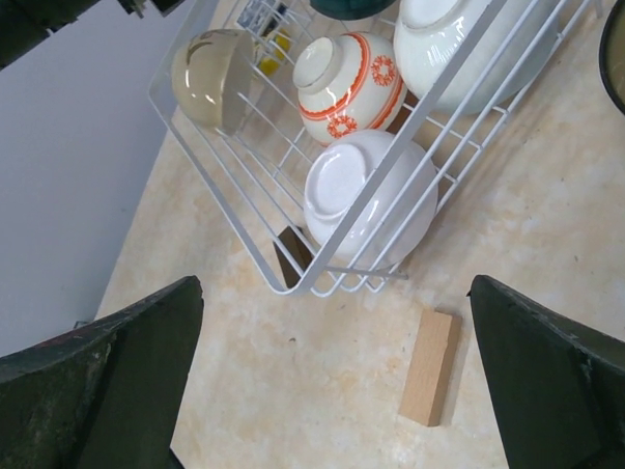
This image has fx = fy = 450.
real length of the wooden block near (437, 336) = 7.4 centimetres.
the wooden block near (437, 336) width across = 2.7 centimetres.
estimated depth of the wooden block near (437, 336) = 30.8 centimetres.
